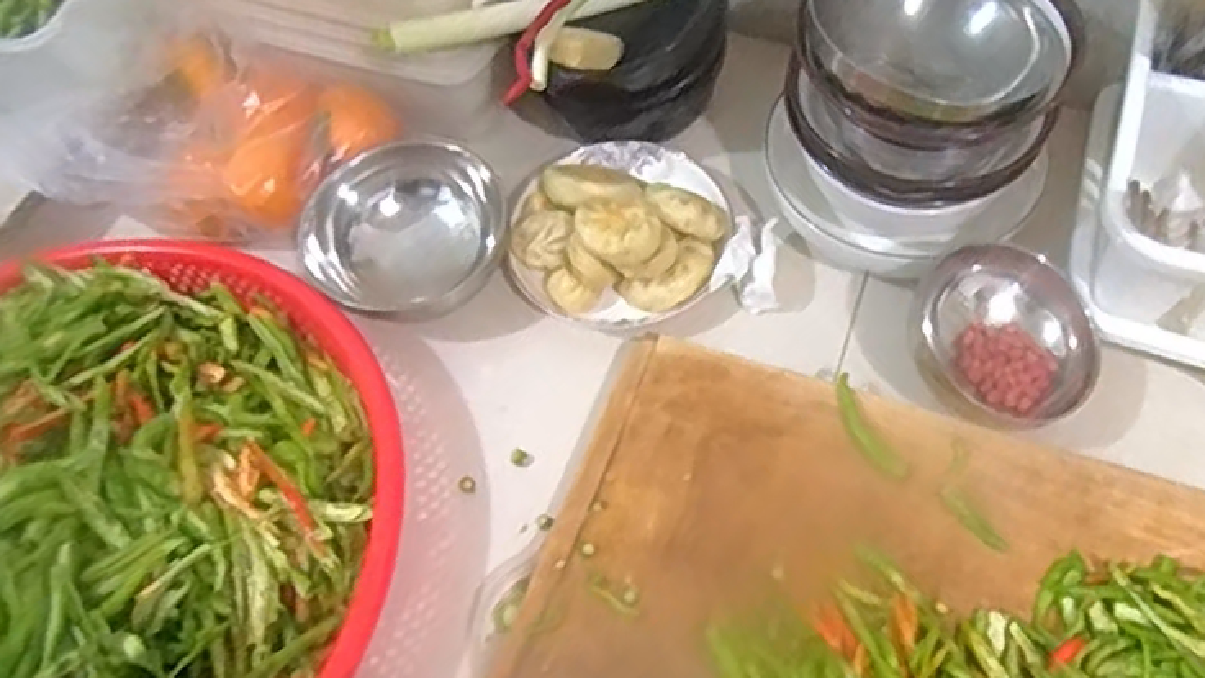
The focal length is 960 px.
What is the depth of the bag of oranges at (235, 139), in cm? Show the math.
Edge pixels: (25, 161), (399, 119)
True size: about 31.5 cm
Size in pixels = sqrt((399 - 25)^2 + (161 - 119)^2) = 376 px
Depth = focal length * true size / size in pixels = 960 * 31.5 / 376 = 80.4 cm
